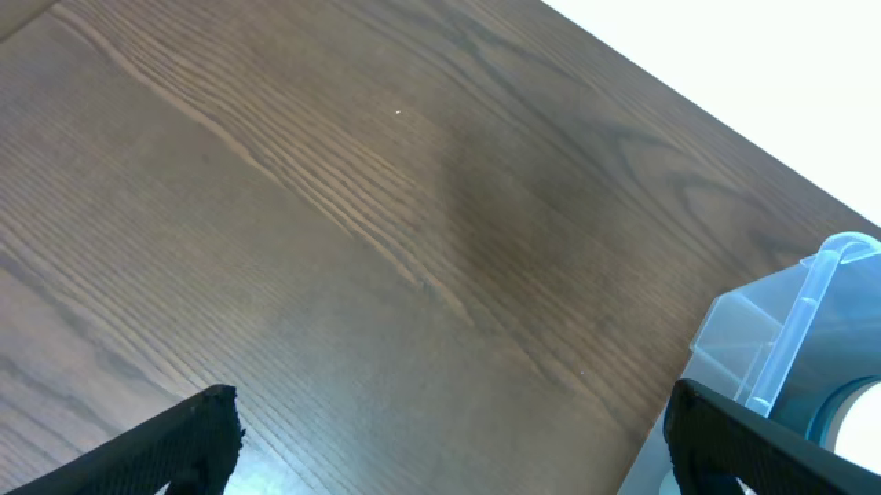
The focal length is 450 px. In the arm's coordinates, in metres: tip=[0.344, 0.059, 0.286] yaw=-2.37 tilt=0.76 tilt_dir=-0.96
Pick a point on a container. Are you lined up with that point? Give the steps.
Container: at (788, 341)
Going straight down, the gripper lands at: (388, 388)
Error right in the image: about 0.253 m
Error up in the image: about 0.030 m
Image right, in the arm's axes = (cos(yaw), sin(yaw)) = (cos(-2.37), sin(-2.37)) = (-0.717, -0.697)
Image up, in the arm's axes = (-sin(yaw), cos(yaw)) = (0.697, -0.717)
Move = error right * image right + error up * image up = 0.253 * (-0.717, -0.697) + 0.030 * (0.697, -0.717) = (-0.160, -0.198) m
New position = tip + move = (0.344, 0.059) + (-0.160, -0.198) = (0.184, -0.139) m
Length of the move = sqrt((-0.160)^2 + (-0.198)^2) = 0.255 m
Lined up (within 0.02 m)? 0.255 >= 0.02, so no
